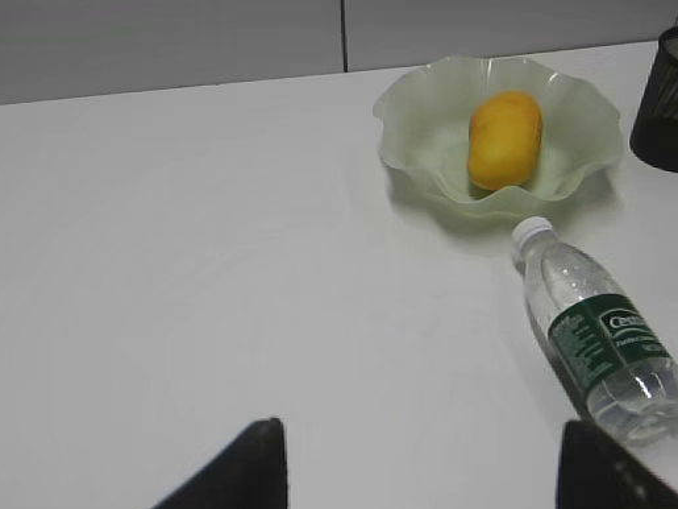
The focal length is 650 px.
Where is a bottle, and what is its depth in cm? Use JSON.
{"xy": [603, 336], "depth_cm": 38.8}
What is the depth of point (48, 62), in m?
0.627
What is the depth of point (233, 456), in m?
0.101
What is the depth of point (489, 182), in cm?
53.4
